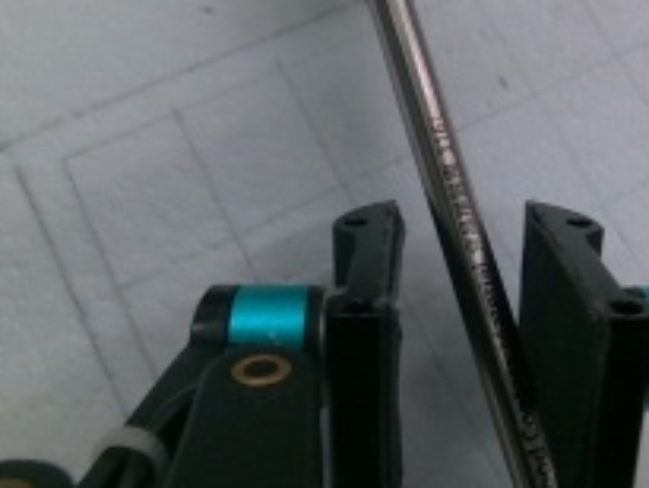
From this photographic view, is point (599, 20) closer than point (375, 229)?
No

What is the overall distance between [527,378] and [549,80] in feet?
0.21

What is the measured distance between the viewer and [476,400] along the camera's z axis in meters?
0.11

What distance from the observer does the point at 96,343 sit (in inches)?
4.36

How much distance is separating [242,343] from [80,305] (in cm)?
4.5

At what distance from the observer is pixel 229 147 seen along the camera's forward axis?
4.70 inches

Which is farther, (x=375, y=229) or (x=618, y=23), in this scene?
(x=618, y=23)

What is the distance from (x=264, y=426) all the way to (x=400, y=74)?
0.194ft

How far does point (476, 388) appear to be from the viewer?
0.11 meters

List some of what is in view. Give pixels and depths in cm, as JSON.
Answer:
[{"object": "spoon", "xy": [470, 277], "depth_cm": 8.2}]

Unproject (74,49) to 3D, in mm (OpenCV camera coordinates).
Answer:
(-43, -34, 123)

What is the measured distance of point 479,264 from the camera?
0.08 meters

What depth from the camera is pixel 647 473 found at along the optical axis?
0.303ft

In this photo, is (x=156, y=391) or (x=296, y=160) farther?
(x=296, y=160)

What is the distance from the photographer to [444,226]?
93 mm

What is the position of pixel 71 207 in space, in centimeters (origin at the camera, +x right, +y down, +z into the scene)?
(-4.1, -0.6, 11.6)

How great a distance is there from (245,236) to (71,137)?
0.110 ft

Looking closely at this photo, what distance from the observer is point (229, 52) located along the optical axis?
0.12 meters
